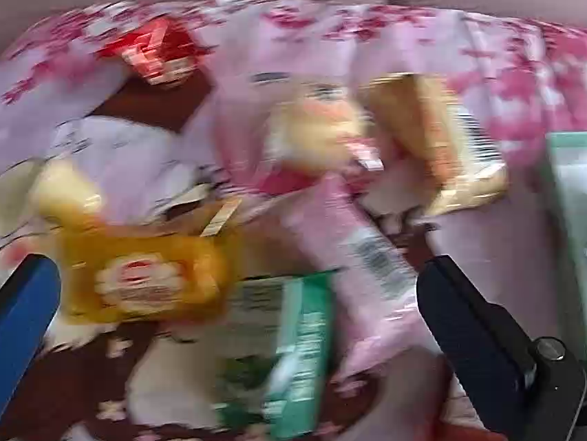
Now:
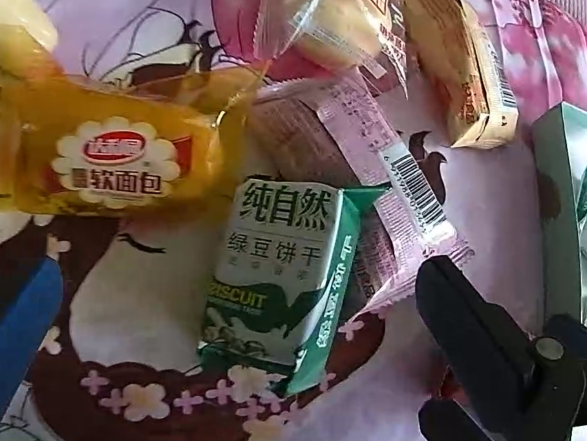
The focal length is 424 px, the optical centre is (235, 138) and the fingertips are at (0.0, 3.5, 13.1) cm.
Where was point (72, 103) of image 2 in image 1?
[107, 245]
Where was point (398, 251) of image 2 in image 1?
[367, 318]
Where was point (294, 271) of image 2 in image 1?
[265, 344]
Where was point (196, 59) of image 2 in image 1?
[207, 195]
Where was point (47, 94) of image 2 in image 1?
[92, 240]
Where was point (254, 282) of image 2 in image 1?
[242, 355]
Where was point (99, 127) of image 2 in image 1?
[124, 260]
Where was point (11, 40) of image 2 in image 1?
[65, 206]
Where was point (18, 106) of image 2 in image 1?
[77, 251]
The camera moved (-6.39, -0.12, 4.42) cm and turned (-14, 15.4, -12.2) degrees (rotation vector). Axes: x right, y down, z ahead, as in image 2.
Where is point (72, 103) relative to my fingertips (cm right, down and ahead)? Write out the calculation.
Match in image 1: (107, 245)
Lens distortion: small
Without the rotation = (107, 245) rotated by (14, -15.4, 12.2) degrees = (-38, 101)
Disparity in x = -38 - 72 = -110 px
Pixels from centre = -38 - 235 = -273 px
Depth = (focal length * move right - pixels from centre * move ahead) / disparity = (424 * (-6.39) - (-273) * 4.42) / (-110) = (-2709.36 - (-1206.66)) / (-110) = -1502.7 / (-110) = 13.7 cm
Right of the camera ≈ -5.5 cm
Down from the camera ≈ -1.2 cm
Offset = (right, down, depth) - fingertips = (-5.5, -1.2, 13.7) - (0.0, 3.5, 13.1) = (-5.5, -4.7, 0.6) cm
Would closing now pinch that exact spot? no
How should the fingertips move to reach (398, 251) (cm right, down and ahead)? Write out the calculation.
Match in image 1: (367, 318)
Lens distortion: large, but it has little effect on this depth
Without the rotation = (367, 318) rotated by (14, -15.4, 12.2) degrees = (218, 211)
Disparity in x = 218 - 398 = -180 px
Pixels from centre = 218 - 235 = -17 px
Depth = (focal length * move right - pixels from centre * move ahead) / disparity = (424 * (-6.39) - (-17) * 4.42) / (-180) = (-2709.36 - (-75.14)) / (-180) = -2634.22 / (-180) = 14.6 cm
Right of the camera ≈ 6.1 cm
Down from the camera ≈ 4.2 cm
Offset = (right, down, depth) - fingertips = (6.1, 4.2, 14.6) - (0.0, 3.5, 13.1) = (6.1, 0.7, 1.5) cm
Would closing now pinch that exact spot? no
